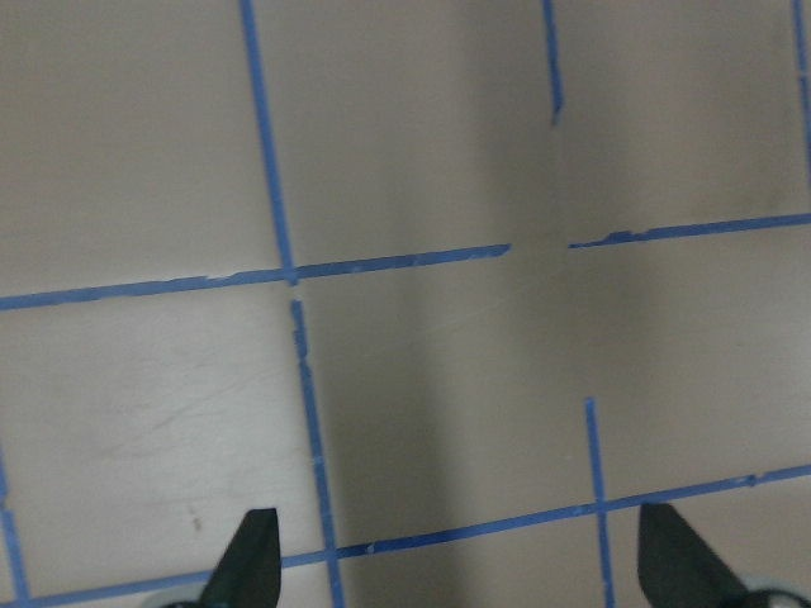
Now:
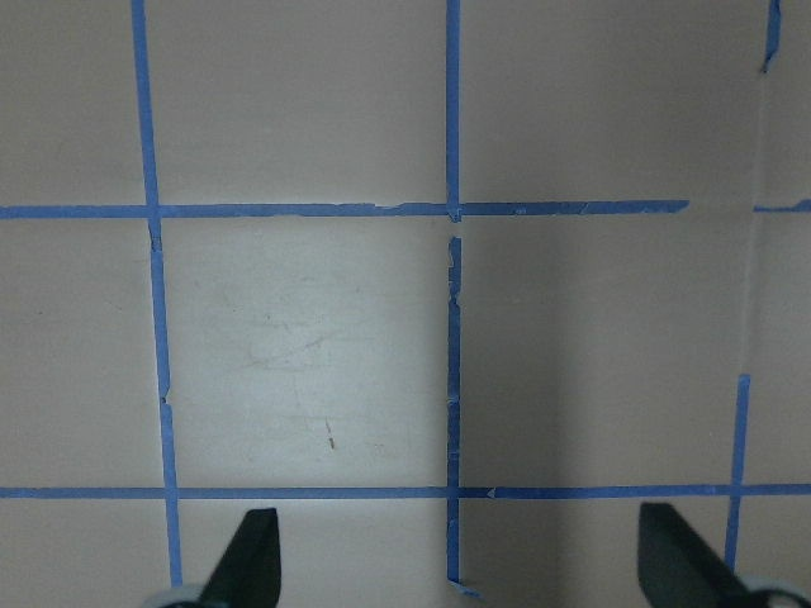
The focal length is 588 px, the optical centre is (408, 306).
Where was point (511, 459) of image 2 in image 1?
[381, 512]
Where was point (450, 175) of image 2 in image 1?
[282, 240]
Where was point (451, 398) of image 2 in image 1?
[315, 459]
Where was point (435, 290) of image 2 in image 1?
[282, 355]
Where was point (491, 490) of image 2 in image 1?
[369, 546]
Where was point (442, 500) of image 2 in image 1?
[322, 565]
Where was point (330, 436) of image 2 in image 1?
[193, 517]
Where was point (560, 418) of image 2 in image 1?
[424, 464]
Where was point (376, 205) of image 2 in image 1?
[209, 277]
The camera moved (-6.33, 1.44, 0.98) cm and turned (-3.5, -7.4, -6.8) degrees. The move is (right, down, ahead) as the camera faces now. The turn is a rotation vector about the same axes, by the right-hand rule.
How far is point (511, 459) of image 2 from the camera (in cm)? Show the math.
In image 1: (381, 512)
Lens distortion: small
With the camera's turn undone = (381, 512) rotated by (3.5, 7.4, 6.8) degrees = (435, 472)
Shift in x = 435 − 511 = -76 px
Pixels from centre = 435 − 408 = 27 px
Depth = (focal length × move right − pixels from centre × move ahead) / shift = (588 × (-6.33) − 27 × 0.98) / (-76) = (-3722.04 − 26.46) / (-76) = -3748.5 / (-76) = 49.3 cm
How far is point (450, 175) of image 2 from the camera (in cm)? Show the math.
In image 1: (282, 240)
Lens distortion: small
With the camera's turn undone = (282, 240) rotated by (3.5, 7.4, 6.8) degrees = (369, 195)
Shift in x = 369 − 450 = -81 px
Pixels from centre = 369 − 408 = -39 px
Depth = (focal length × move right − pixels from centre × move ahead) / shift = (588 × (-6.33) − (-39) × 0.98) / (-81) = (-3722.04 − (-38.22)) / (-81) = -3683.82 / (-81) = 45.5 cm
